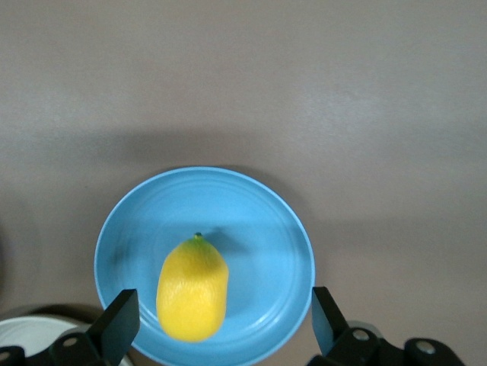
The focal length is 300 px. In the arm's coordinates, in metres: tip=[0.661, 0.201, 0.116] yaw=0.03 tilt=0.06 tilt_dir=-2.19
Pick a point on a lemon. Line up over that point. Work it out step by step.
Lemon: at (193, 280)
Going straight down, the gripper lands at: (236, 229)
Error right in the image ≈ -0.031 m
Error up in the image ≈ -0.022 m
Image right, in the arm's axes = (cos(yaw), sin(yaw)) = (cos(0.03), sin(0.03)) = (1.000, 0.030)
Image up, in the arm's axes = (-sin(yaw), cos(yaw)) = (-0.030, 1.000)
Move = error right × image right + error up × image up = -0.031 × (1.000, 0.030) + (-0.022) × (-0.030, 1.000) = (-0.030, -0.023) m
Goal = tip + move = (0.661, 0.201) + (-0.030, -0.023) = (0.631, 0.178) m
Length of the move = √((-0.030)² + (-0.023)²) = 0.038 m
Lined up before moving (within 0.02 m)? 0.038 ≥ 0.02, so no
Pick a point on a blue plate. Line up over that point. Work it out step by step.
Blue plate: at (261, 239)
Going straight down, the gripper lands at: (236, 229)
Error right in the image ≈ 0.023 m
Error up in the image ≈ -0.011 m
Image right, in the arm's axes = (cos(yaw), sin(yaw)) = (cos(0.03), sin(0.03)) = (1.000, 0.030)
Image up, in the arm's axes = (-sin(yaw), cos(yaw)) = (-0.030, 1.000)
Move = error right × image right + error up × image up = 0.023 × (1.000, 0.030) + (-0.011) × (-0.030, 1.000) = (0.023, -0.010) m
Goal = tip + move = (0.661, 0.201) + (0.023, -0.010) = (0.684, 0.191) m
Length of the move = √(0.023² + (-0.010)²) = 0.025 m
Lined up before moving (within 0.02 m)? 0.025 ≥ 0.02, so no
